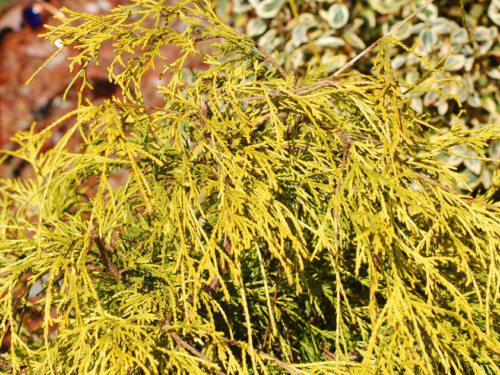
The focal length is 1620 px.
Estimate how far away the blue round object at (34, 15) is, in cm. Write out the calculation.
Edge pixels: (33, 4), (33, 28)
Real span ≈ 2.7 cm
Span in the image = 28 - 4 = 24 px
Depth = focal length × real span / span in the image = 1620 × 2.7 / 24 = 182.2 cm
